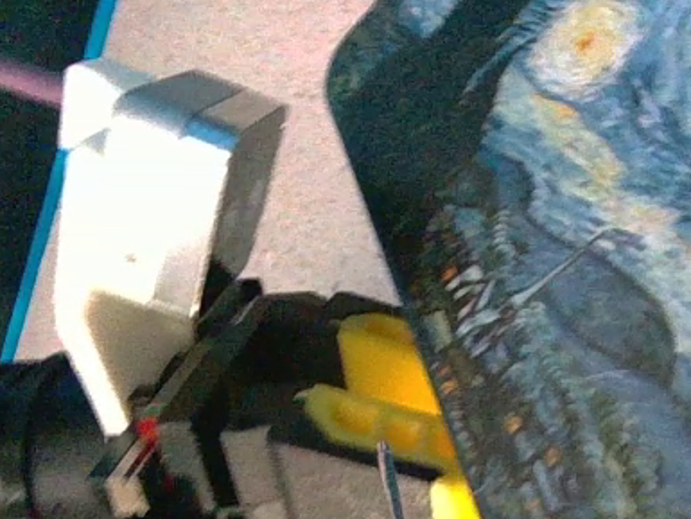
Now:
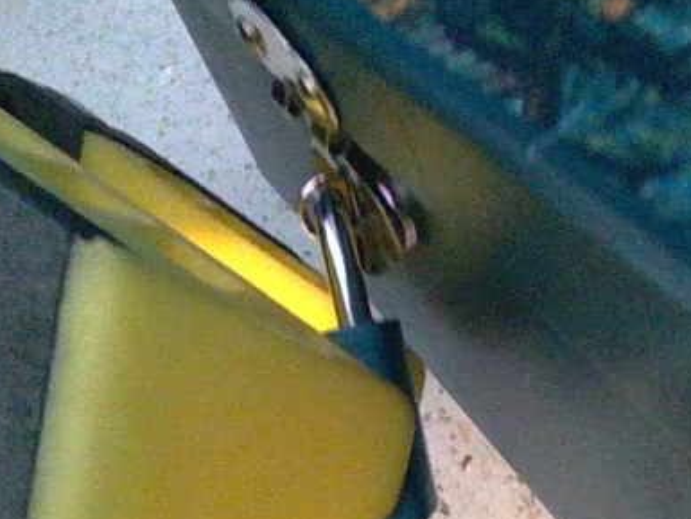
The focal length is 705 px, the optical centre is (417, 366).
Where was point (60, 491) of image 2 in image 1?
out of view
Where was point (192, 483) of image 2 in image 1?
out of view
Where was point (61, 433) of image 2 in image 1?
out of view
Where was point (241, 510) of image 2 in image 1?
out of view
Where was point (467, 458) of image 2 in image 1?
out of view
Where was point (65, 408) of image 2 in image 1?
out of view
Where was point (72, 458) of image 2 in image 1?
out of view
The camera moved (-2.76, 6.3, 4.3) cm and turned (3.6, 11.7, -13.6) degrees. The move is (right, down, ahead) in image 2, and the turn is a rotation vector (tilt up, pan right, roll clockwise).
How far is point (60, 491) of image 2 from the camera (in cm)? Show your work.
In image 1: out of view, so can't triangulate
Depth by eye ≈ 5.5 cm
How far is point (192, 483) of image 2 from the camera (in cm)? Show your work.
In image 1: out of view, so can't triangulate
Depth by eye ≈ 6.1 cm
